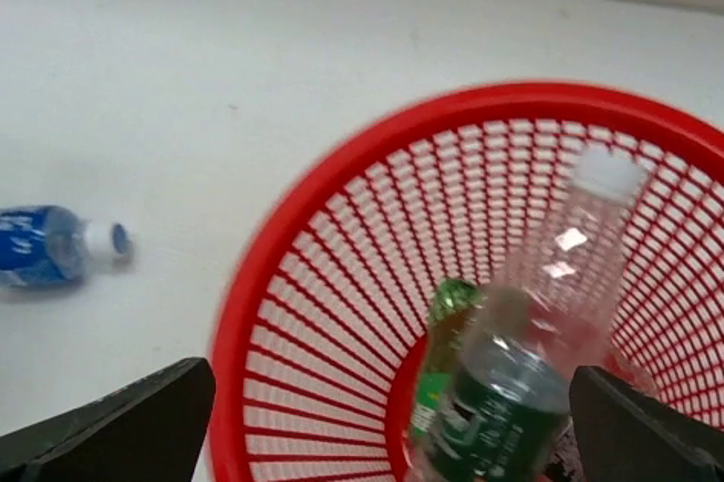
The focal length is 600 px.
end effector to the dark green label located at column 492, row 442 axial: 5.2 cm.
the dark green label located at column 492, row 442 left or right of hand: Right.
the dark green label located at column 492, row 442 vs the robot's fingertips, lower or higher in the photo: Lower.
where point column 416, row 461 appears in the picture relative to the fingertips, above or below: Below.
